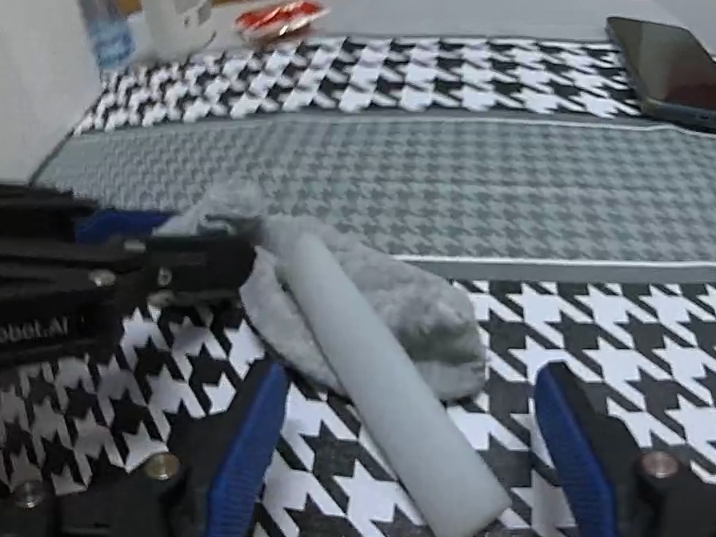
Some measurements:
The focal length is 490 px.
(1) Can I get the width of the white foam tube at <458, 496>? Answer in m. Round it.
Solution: Maybe 0.02 meters.
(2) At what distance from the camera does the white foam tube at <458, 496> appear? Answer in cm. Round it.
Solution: 11 centimeters from the camera.
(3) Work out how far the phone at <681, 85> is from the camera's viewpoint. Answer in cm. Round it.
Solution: The depth is 26 centimeters.
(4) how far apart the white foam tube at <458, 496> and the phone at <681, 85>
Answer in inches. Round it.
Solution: Just about 11 inches.
